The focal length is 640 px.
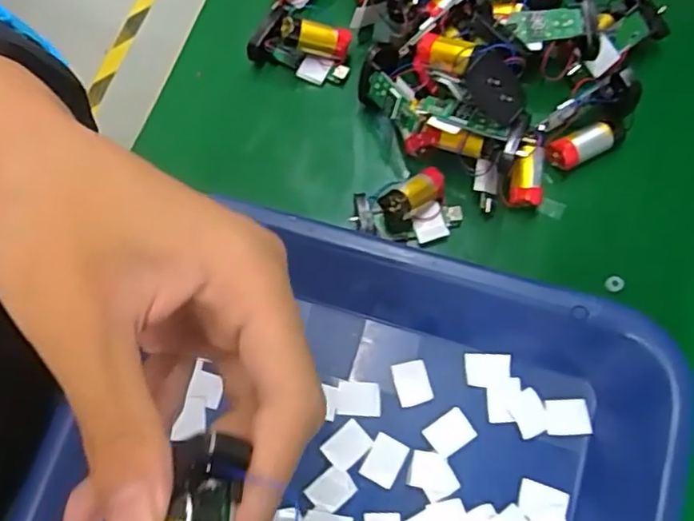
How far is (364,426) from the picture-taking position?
0.289 meters

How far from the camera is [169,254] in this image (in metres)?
0.169

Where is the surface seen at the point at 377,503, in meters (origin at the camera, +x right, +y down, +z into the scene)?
(0.014, 0.106, 0.279)

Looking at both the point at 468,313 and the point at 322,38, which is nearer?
the point at 468,313

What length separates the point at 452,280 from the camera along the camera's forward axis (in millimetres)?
281

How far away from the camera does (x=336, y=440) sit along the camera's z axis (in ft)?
0.942

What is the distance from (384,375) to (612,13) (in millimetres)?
222

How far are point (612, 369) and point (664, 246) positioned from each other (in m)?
0.079

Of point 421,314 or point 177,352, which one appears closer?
point 177,352

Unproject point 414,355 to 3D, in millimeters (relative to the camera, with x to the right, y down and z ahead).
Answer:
(32, 44, 297)

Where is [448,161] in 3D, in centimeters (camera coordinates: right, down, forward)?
(5.1, -4.9, 31.5)

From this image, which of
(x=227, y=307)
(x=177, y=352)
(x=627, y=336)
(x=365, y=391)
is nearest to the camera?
(x=227, y=307)

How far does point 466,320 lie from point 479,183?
6.8cm

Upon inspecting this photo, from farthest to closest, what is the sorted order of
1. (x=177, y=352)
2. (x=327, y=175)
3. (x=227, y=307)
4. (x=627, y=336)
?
(x=327, y=175) → (x=627, y=336) → (x=177, y=352) → (x=227, y=307)

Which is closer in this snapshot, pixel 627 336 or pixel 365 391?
pixel 627 336

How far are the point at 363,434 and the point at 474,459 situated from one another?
0.051 metres

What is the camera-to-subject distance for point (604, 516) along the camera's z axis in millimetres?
278

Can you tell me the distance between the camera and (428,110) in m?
0.298

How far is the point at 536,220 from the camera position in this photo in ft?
1.052

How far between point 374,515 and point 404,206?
139mm

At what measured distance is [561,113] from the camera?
317 mm

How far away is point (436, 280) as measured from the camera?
283 mm

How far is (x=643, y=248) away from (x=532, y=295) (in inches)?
3.28
